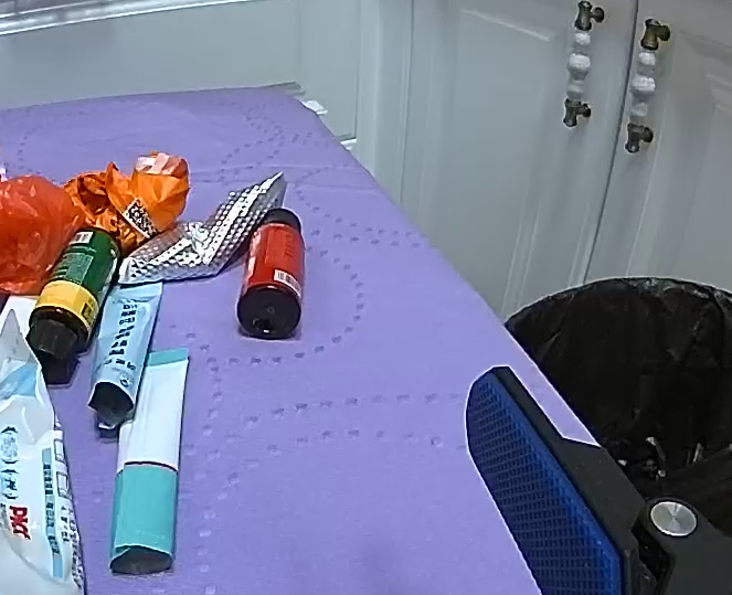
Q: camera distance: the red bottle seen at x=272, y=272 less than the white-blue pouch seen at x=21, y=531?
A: No
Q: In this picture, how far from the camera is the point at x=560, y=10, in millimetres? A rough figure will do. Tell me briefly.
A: About 598 millimetres.
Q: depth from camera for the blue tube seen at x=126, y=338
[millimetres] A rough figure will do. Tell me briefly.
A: Estimated at 221 millimetres.
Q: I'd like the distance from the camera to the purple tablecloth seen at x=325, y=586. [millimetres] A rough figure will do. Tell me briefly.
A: Depth: 170 millimetres.
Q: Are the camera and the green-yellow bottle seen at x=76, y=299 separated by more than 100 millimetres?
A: Yes
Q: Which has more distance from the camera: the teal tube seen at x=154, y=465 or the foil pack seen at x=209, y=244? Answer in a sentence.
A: The foil pack is the farther one.
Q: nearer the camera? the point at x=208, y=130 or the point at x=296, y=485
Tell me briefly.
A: Closer: the point at x=296, y=485
